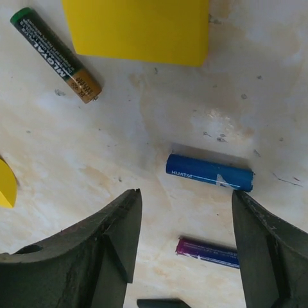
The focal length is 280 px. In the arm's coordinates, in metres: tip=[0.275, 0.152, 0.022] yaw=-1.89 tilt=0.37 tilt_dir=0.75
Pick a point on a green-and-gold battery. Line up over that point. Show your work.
Green-and-gold battery: at (55, 54)
Spot straight below the gripper: (189, 184)
Gap right in the image ≈ -0.056 m
Gap up in the image ≈ 0.070 m
Image right, in the arm's axes = (cos(yaw), sin(yaw)) = (cos(-1.89), sin(-1.89)) = (-0.314, -0.949)
Image up, in the arm's axes = (-sin(yaw), cos(yaw)) = (0.949, -0.314)
Move = gap right × image right + gap up × image up = -0.056 × (-0.314, -0.949) + 0.070 × (0.949, -0.314) = (0.084, 0.031) m
New position = tip + move = (0.275, 0.152) + (0.084, 0.031) = (0.359, 0.183) m
Distance to move = √(0.084² + 0.031²) = 0.090 m
Lined up already (within 0.02 m)? 0.090 ≥ 0.02, so no
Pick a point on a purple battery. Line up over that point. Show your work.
Purple battery: at (206, 252)
Spot straight below the gripper: (189, 184)
Gap right in the image ≈ 0.014 m
Gap up in the image ≈ -0.054 m
Image right, in the arm's axes = (cos(yaw), sin(yaw)) = (cos(-1.89), sin(-1.89)) = (-0.314, -0.949)
Image up, in the arm's axes = (-sin(yaw), cos(yaw)) = (0.949, -0.314)
Move = gap right × image right + gap up × image up = 0.014 × (-0.314, -0.949) + (-0.054) × (0.949, -0.314) = (-0.056, 0.004) m
New position = tip + move = (0.275, 0.152) + (-0.056, 0.004) = (0.219, 0.156) m
Distance to move = √((-0.056)² + 0.004²) = 0.056 m
Lined up already (within 0.02 m)? 0.056 ≥ 0.02, so no
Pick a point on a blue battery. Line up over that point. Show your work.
Blue battery: at (209, 174)
Spot straight below the gripper: (189, 184)
Gap right in the image ≈ 0.012 m
Gap up in the image ≈ 0.018 m
Image right, in the arm's axes = (cos(yaw), sin(yaw)) = (cos(-1.89), sin(-1.89)) = (-0.314, -0.949)
Image up, in the arm's axes = (-sin(yaw), cos(yaw)) = (0.949, -0.314)
Move = gap right × image right + gap up × image up = 0.012 × (-0.314, -0.949) + 0.018 × (0.949, -0.314) = (0.013, -0.017) m
New position = tip + move = (0.275, 0.152) + (0.013, -0.017) = (0.288, 0.135) m
Distance to move = √(0.013² + (-0.017)²) = 0.021 m
Lined up already (within 0.02 m)? 0.021 ≥ 0.02, so no
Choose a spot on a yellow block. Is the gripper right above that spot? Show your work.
Yellow block: at (135, 29)
Spot straight below the gripper: (189, 184)
Gap right in the image ≈ -0.015 m
Gap up in the image ≈ 0.084 m
Image right, in the arm's axes = (cos(yaw), sin(yaw)) = (cos(-1.89), sin(-1.89)) = (-0.314, -0.949)
Image up, in the arm's axes = (-sin(yaw), cos(yaw)) = (0.949, -0.314)
Move = gap right × image right + gap up × image up = -0.015 × (-0.314, -0.949) + 0.084 × (0.949, -0.314) = (0.084, -0.012) m
New position = tip + move = (0.275, 0.152) + (0.084, -0.012) = (0.359, 0.140) m
Distance to move = √(0.084² + (-0.012)²) = 0.085 m
Lined up (within 0.02 m)? 0.085 ≥ 0.02, so no
